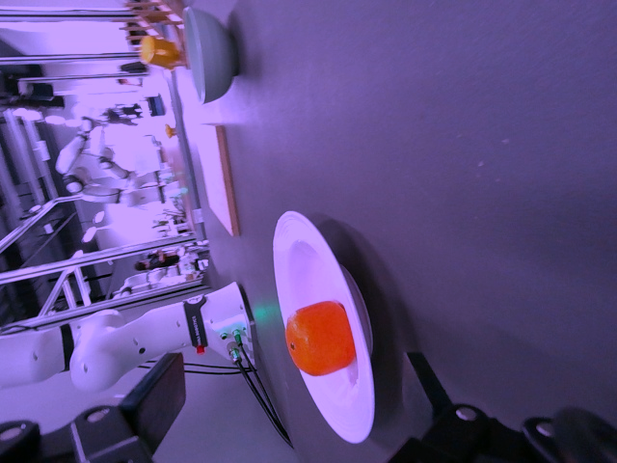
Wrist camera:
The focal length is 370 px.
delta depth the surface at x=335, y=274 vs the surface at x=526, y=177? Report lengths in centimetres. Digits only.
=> 11.4
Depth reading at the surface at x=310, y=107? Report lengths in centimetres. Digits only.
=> 34.0
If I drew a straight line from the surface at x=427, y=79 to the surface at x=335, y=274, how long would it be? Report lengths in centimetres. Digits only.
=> 14.0
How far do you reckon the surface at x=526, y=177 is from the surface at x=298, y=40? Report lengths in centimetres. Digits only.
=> 25.5
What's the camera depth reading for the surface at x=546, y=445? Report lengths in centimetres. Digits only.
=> 8.9
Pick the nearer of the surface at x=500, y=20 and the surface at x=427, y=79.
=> surface at x=500, y=20
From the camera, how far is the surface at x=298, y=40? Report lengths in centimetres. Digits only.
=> 33.5
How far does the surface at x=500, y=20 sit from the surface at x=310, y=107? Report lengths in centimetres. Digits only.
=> 20.5
